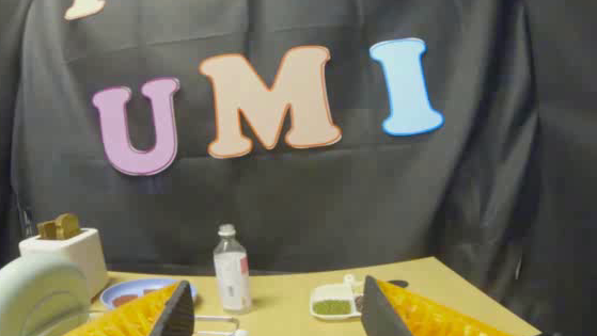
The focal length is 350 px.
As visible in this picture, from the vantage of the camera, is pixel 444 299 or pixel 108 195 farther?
pixel 108 195

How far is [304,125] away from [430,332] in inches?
35.44

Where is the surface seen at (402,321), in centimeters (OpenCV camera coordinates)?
(3.5, 5.9, 10.3)

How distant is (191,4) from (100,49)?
14.01 inches

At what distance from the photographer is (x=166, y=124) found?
98.8 centimetres

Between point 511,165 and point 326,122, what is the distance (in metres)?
0.553

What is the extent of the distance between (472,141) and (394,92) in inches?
10.91

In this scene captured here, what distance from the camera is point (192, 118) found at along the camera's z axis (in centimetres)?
98.8

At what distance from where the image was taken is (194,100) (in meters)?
0.987

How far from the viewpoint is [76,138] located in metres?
0.963

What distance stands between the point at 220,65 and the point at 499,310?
990 mm

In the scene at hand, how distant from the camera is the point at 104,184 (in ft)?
3.249

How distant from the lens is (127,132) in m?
0.989

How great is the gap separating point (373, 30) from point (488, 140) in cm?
50.6

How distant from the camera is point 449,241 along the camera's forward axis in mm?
889

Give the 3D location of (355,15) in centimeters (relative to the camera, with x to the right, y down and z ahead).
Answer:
(17.8, -53.3, 96.7)

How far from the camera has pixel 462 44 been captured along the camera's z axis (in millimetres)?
920

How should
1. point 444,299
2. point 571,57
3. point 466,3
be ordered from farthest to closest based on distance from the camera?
1. point 466,3
2. point 571,57
3. point 444,299

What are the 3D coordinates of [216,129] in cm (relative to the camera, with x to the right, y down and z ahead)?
(-23.8, -12.6, 98.6)

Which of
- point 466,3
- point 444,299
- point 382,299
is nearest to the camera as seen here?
point 382,299

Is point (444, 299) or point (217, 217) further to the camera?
point (217, 217)

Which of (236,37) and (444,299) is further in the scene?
(236,37)

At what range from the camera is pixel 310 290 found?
0.688 m
